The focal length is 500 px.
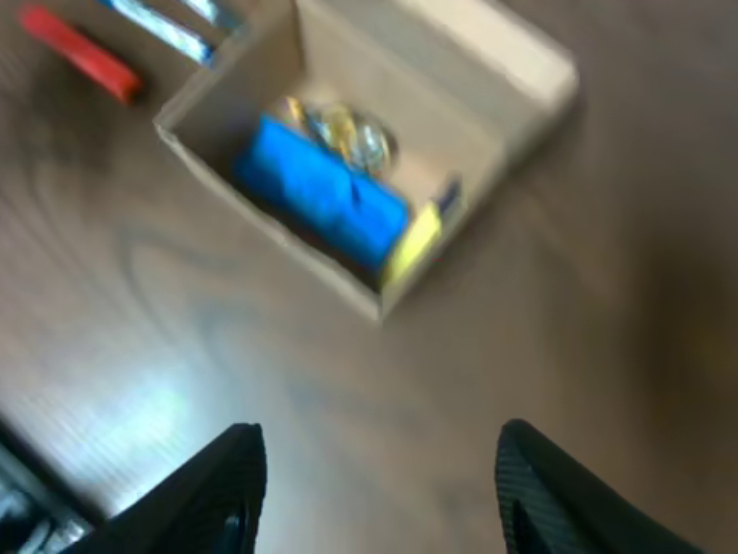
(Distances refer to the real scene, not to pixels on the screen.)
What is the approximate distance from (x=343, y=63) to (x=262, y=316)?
0.680 feet

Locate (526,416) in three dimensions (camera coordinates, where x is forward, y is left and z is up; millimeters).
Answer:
(396, -126, -111)

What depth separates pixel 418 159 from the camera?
42.4 cm

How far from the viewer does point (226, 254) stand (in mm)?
413

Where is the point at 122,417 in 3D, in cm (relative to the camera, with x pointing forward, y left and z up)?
(38.9, 19.1, -10.9)

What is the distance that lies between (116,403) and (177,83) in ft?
0.899

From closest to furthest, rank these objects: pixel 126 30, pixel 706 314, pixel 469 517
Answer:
pixel 469 517 < pixel 706 314 < pixel 126 30

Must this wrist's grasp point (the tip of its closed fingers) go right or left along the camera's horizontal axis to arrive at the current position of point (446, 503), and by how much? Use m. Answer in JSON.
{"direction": "right", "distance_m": 0.058}

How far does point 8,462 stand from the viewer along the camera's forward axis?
0.366 m

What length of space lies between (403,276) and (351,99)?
0.179 metres

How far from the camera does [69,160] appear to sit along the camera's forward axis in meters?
0.424

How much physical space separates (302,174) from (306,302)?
0.102 metres

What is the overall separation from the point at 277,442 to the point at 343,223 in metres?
0.178

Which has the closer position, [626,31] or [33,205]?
[33,205]

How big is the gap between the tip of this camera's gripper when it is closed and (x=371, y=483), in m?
0.316

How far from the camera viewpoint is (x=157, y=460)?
1.261 feet

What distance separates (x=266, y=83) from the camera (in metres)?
0.393

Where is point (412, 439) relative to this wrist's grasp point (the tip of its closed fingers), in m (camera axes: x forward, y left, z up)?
(0.296, -0.033, -0.093)

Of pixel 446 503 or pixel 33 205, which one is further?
pixel 33 205

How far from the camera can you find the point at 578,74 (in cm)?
45.0

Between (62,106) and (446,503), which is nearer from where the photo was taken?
(446,503)

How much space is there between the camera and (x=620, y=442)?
1.293 ft

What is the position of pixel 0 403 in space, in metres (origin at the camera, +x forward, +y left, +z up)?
(0.389, 0.285, -0.098)

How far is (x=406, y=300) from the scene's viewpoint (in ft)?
1.346

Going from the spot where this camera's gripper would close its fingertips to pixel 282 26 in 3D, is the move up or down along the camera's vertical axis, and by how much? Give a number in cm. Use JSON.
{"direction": "up", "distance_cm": 21.3}

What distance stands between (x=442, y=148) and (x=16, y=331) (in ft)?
1.201

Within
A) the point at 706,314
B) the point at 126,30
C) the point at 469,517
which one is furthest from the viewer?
the point at 126,30
